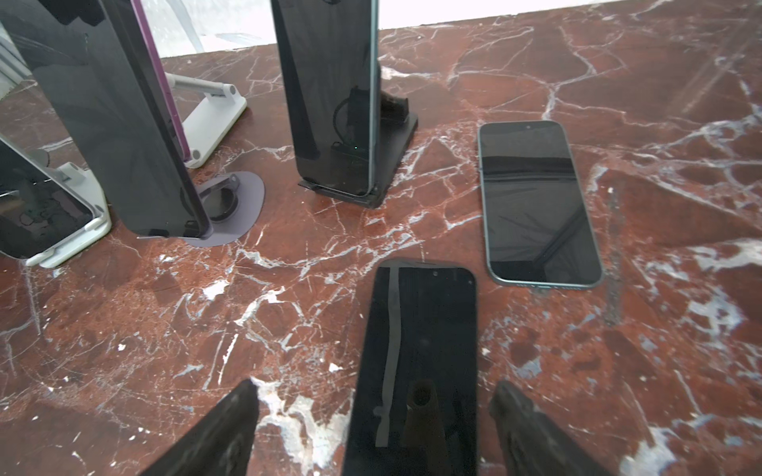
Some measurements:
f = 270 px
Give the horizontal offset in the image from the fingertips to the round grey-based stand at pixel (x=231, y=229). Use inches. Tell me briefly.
That's 4.9 inches to the left.
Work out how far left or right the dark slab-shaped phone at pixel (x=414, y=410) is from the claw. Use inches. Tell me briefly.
Best guess: 1.0 inches to the right.
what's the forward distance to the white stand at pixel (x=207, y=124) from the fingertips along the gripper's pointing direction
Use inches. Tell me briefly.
About 11.1 inches along the axis.
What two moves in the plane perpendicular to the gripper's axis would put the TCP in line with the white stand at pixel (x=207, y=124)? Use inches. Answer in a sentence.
It's 7.5 inches to the left and 2.3 inches up in the gripper's frame.
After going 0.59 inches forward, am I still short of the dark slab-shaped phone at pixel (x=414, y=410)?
yes
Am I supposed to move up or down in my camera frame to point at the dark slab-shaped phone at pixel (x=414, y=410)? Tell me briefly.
Camera frame says down.
